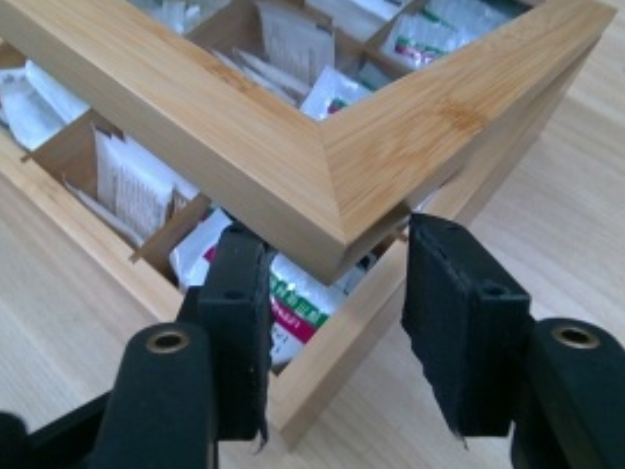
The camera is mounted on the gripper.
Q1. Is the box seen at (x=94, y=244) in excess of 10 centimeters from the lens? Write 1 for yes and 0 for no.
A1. 1

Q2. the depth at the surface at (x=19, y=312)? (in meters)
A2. 0.247 meters

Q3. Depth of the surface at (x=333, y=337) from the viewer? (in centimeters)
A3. 15.6 centimeters

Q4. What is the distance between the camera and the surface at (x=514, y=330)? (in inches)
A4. 2.9 inches

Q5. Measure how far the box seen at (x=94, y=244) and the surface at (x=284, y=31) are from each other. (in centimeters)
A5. 14.3 centimeters

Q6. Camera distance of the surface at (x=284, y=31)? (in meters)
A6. 0.251 meters

